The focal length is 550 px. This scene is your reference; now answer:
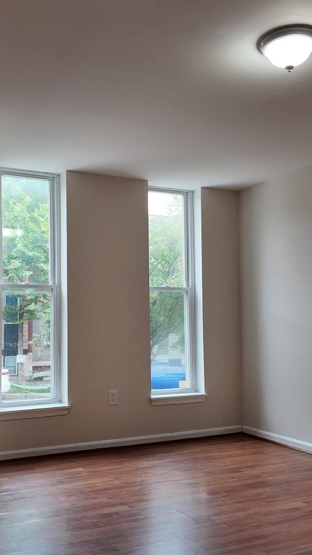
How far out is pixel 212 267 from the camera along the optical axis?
5.57m

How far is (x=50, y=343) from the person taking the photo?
4851 mm

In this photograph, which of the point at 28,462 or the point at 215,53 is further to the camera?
the point at 28,462

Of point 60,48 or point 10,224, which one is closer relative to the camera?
point 60,48

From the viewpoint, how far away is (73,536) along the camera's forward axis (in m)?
2.73

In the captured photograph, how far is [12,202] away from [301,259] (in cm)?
257

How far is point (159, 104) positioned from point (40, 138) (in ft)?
3.37

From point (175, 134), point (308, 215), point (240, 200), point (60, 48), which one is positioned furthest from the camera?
point (240, 200)

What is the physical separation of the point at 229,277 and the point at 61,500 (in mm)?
3033

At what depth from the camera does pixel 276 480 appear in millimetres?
3781

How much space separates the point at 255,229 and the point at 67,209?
188cm

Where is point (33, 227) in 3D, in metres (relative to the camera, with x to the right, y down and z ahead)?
(-1.09, -0.44, 4.86)

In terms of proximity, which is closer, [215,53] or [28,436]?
[215,53]

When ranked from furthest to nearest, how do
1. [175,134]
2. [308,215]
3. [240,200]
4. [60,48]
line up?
[240,200] > [308,215] > [175,134] > [60,48]

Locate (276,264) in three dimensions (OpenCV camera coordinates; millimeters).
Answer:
(1119, -118, 5176)

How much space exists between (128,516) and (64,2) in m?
2.63

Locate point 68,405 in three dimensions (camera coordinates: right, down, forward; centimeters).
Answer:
(-76, 110, 466)

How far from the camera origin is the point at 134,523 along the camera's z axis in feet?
9.61

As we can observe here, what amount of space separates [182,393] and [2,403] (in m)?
1.78

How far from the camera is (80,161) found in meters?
4.63

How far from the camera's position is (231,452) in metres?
4.64

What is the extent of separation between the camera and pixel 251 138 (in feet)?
13.7

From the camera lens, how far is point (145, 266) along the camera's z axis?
522 centimetres
